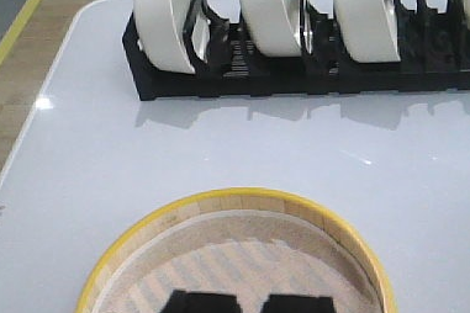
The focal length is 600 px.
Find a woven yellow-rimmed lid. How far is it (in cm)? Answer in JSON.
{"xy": [248, 244], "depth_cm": 49.4}
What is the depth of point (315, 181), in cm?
56.1
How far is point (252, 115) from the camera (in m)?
0.63
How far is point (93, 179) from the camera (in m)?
0.59
